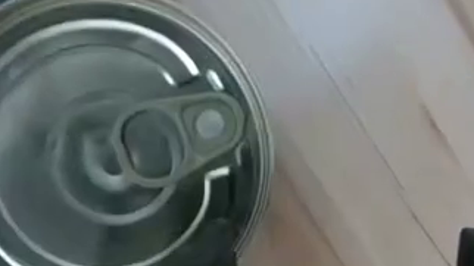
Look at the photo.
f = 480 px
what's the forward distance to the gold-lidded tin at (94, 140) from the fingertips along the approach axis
1.7 cm

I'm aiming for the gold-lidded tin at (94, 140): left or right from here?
left

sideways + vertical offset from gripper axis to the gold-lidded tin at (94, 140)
6.3 cm to the left, 2.0 cm up

